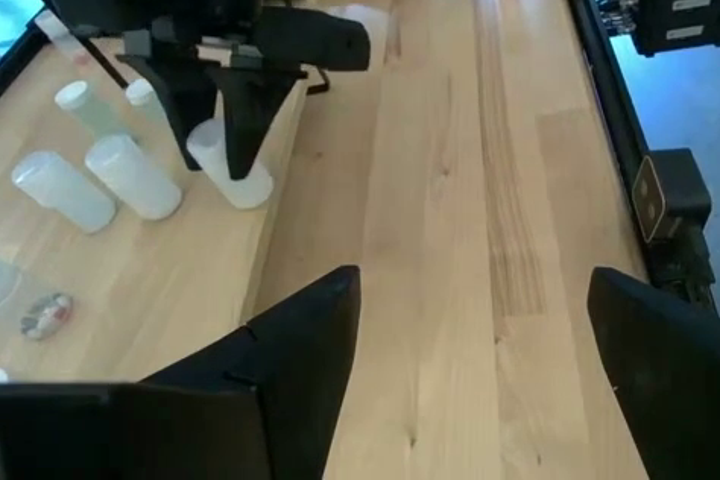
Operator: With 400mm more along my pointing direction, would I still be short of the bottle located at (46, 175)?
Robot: No.
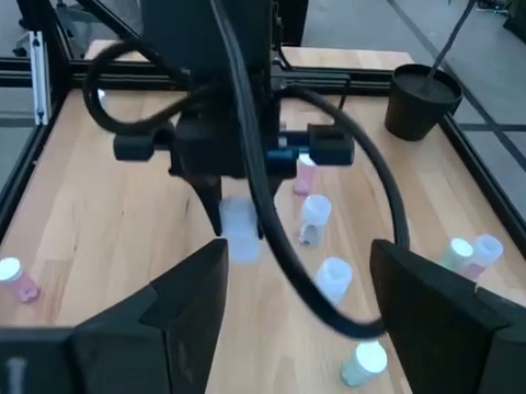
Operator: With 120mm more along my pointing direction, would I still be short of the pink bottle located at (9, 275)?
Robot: Yes.
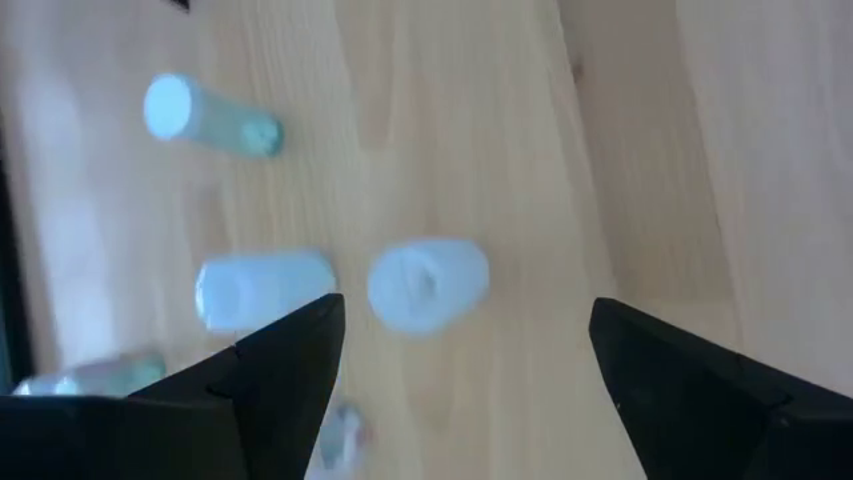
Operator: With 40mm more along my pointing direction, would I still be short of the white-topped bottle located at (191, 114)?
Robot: Yes.
